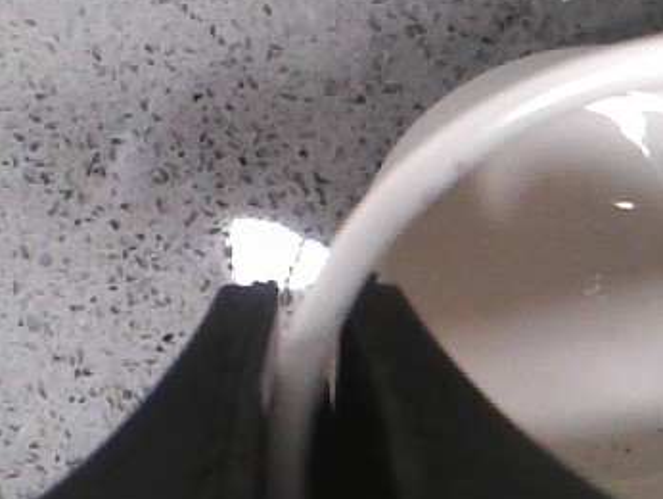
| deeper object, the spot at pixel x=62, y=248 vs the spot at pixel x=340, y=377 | The spot at pixel x=62, y=248 |
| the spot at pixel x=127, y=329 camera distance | 0.20 m |
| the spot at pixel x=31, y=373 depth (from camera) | 0.20 m |
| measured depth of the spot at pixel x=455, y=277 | 0.18 m |
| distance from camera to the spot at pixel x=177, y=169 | 0.19 m |
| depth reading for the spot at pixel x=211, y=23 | 0.18 m |
